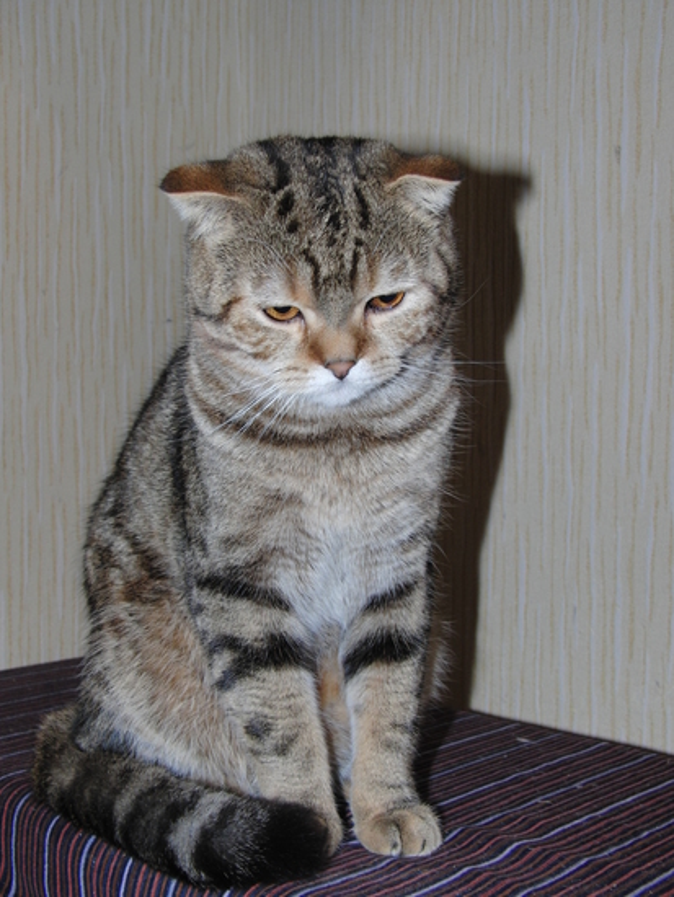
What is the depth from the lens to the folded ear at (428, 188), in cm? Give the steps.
Edges: (384, 183), (460, 183)
Real span across the view ≈ 4.0 cm
Apparent span = 460 - 384 = 76 px
Focal length ≈ 1290 px
Distance = focal length · real span / apparent span = 1290 · 4.0 / 76 = 67.9 cm
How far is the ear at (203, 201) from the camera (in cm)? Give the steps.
Edges: (194, 163), (222, 231)
Real span across the view ≈ 3.8 cm
Apparent span = √((222 - 194)² + (231 - 163)²) = 74 px
Distance = focal length · real span / apparent span = 1290 · 3.8 / 74 = 66.2 cm
